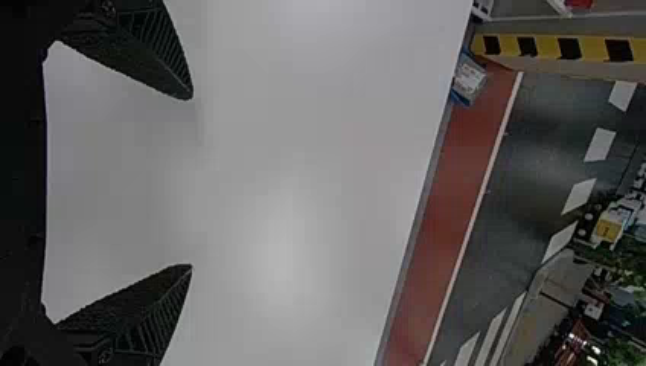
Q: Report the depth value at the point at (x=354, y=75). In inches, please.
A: 12.2 inches.
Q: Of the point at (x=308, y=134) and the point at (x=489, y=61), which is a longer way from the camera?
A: The point at (x=489, y=61).
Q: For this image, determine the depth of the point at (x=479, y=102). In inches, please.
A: 88.2 inches.
